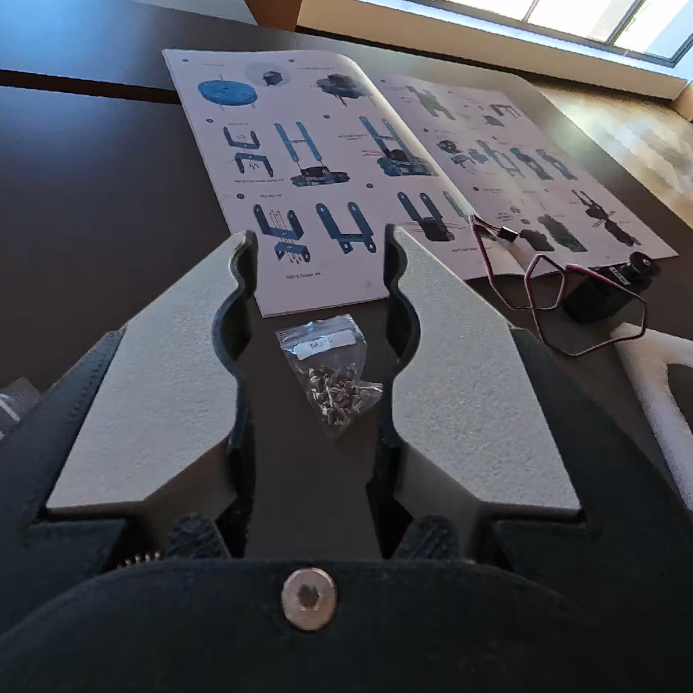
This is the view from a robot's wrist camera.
Q: Which one is more distant from the lens: the surface at (x=229, y=488) or the open instruction booklet at (x=369, y=158)? Answer in a sentence.
A: The open instruction booklet at (x=369, y=158) sits farther back.
Q: What distance separates the surface at (x=657, y=37) from the open instruction booklet at (x=369, y=158)? A rough figure will do. Tell me briefly.
A: Approximately 626 cm.
Q: distance from camera to the surface at (x=87, y=504)? A rough figure will do. Tell me briefly.
A: Around 7 cm.
Q: Which is the far one, the surface at (x=615, y=281) or the surface at (x=186, y=583)? Answer in a sentence.
A: It's the surface at (x=615, y=281).
Q: In terms of distance from the camera, does the surface at (x=657, y=37) exceed the surface at (x=225, y=179)? True or false?
A: True.
Q: Tell me the distance from the viewpoint to the surface at (x=485, y=624). A rough figure will do. Tell me briefly.
A: Maybe 5 cm.
